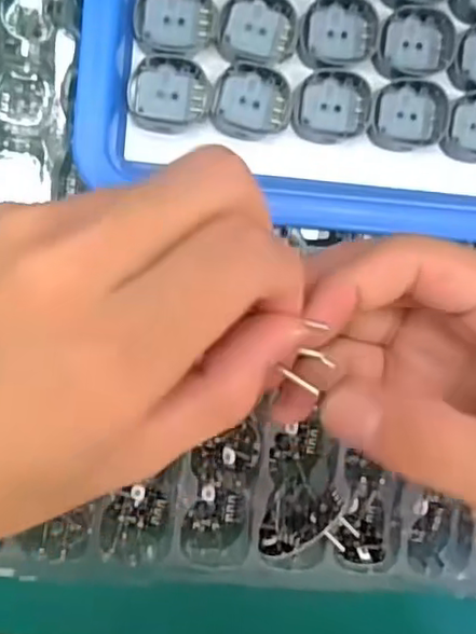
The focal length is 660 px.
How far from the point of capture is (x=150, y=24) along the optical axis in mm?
225

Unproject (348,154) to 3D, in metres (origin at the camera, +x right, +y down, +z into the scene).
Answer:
(0.042, -0.064, 0.254)

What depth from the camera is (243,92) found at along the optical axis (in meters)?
0.236

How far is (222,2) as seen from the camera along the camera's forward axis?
0.754 ft

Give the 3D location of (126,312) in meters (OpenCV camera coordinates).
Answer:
(-0.022, -0.002, 0.131)

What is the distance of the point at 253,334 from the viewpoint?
162 mm

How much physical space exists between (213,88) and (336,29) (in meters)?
0.051

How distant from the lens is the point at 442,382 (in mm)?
211

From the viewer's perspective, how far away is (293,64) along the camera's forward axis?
23.7cm

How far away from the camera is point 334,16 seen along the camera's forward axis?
239 mm

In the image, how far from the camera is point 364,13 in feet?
0.789

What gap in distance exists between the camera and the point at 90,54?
209 millimetres

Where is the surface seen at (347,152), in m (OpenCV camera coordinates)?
(0.041, -0.065, 0.254)

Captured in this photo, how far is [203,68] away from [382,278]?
107mm
